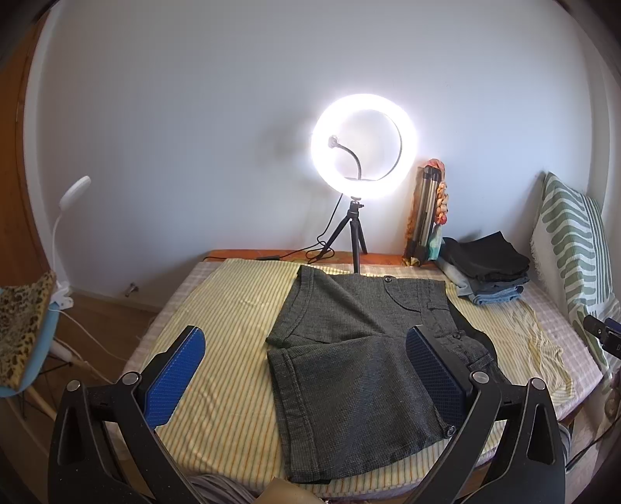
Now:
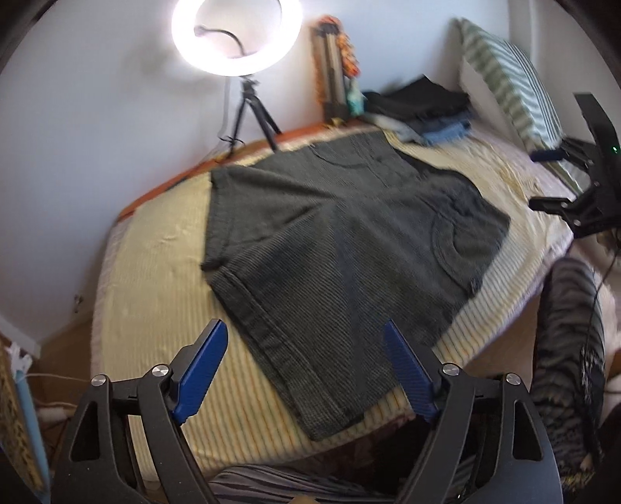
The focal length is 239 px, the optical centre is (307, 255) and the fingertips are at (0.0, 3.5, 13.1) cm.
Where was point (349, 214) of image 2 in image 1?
[388, 350]
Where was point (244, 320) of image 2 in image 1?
[283, 391]
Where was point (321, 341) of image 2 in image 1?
[328, 425]
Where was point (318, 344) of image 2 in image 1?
[325, 426]
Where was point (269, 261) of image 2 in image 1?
[319, 360]
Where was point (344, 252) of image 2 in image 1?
[371, 376]
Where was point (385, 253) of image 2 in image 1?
[399, 387]
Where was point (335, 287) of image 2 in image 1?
[354, 396]
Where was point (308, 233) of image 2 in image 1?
[353, 353]
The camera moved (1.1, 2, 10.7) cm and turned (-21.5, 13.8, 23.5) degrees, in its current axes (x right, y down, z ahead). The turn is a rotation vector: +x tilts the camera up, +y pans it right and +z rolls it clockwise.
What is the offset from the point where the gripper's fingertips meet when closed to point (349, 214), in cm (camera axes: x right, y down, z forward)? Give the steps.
Match in image 1: (388, 350)
Lens distortion: too large to triangulate
Estimated depth: about 30.3 cm
Right of the camera = (x - centre x) * depth / focal length = (349 - 307) * 30.3 / 239 = 5.3 cm
Down from the camera = (y - centre y) * depth / focal length = (214 - 255) * 30.3 / 239 = -5.2 cm
Offset = (right, down, depth) - fingertips = (5.3, -5.2, 30.3) - (0.0, 3.5, 13.1) = (5.3, -8.7, 17.2) cm
If I closed now, would that point be between the fingertips? no
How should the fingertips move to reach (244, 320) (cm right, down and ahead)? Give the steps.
Match in image 1: (283, 391)
Lens distortion: too large to triangulate
Estimated depth: about 24.9 cm
Right of the camera: about -6.9 cm
Down from the camera: about 7.1 cm
Offset = (right, down, depth) - fingertips = (-6.9, 7.1, 24.9) - (0.0, 3.5, 13.1) = (-6.9, 3.6, 11.8) cm
If I closed now, would that point be between the fingertips? no
